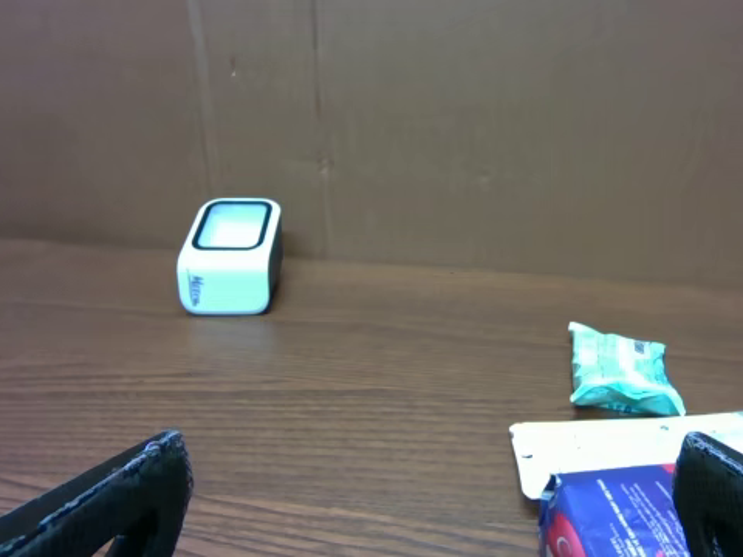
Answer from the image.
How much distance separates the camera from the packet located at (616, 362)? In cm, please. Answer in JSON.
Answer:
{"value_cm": 41.8}
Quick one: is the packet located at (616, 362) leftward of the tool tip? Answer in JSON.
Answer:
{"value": false}
